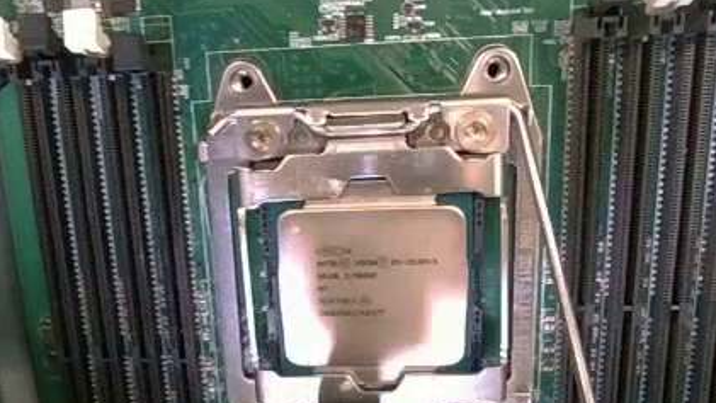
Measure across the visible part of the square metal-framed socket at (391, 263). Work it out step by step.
Real size ≈ 8.1 cm
Edges: (213, 280), (557, 248)
Size in the image = √((557 - 213)² + (280 - 248)²) = 345 px
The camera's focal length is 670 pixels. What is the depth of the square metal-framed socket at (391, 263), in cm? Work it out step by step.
Depth = focal length · real size / size in the image = 670 · 8.1 / 345 = 15.7 cm
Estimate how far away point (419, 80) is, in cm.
14.7
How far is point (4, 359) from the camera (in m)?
0.171
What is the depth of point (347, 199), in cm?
15.1
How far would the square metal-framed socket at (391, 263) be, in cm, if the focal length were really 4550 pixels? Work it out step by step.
Depth = focal length · real size / size in the image = 4550 · 8.1 / 345 = 106.8 cm
